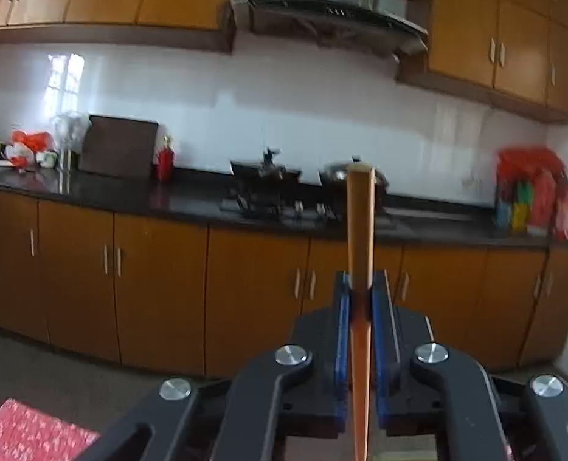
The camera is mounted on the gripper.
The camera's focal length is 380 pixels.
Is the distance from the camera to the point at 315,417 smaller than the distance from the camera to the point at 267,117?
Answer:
Yep.
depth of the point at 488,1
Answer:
1.37 m.
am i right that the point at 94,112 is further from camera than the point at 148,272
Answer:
Yep.
